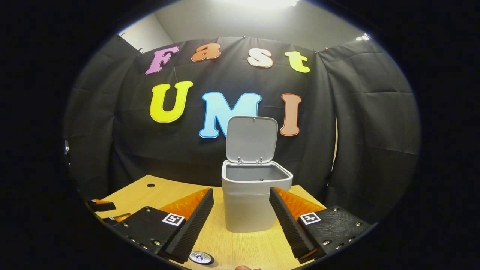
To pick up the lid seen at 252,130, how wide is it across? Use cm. approx. 19.2 cm
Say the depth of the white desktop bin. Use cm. approx. 46.6 cm
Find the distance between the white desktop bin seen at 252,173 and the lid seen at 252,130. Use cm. approx. 19.8 cm
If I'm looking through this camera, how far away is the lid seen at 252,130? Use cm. approx. 43.7 cm
